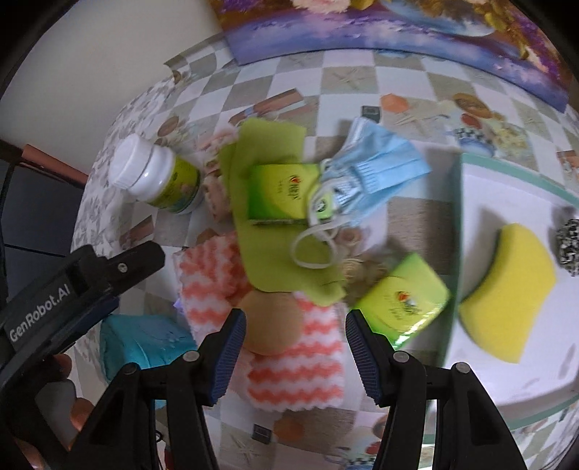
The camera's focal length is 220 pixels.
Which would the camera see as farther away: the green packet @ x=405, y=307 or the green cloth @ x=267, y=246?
green cloth

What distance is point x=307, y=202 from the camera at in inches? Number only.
6.2

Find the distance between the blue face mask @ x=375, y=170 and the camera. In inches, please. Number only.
5.3

